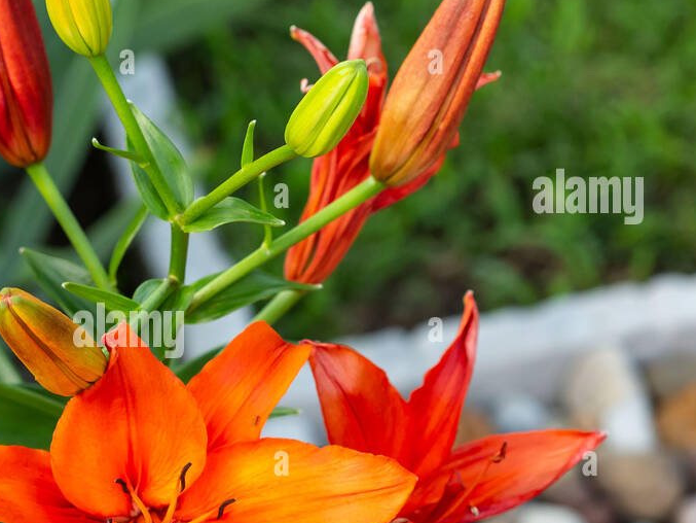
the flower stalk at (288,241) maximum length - 2.5 inches
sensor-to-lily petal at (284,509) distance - 19.4 inches
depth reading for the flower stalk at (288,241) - 20.1 inches
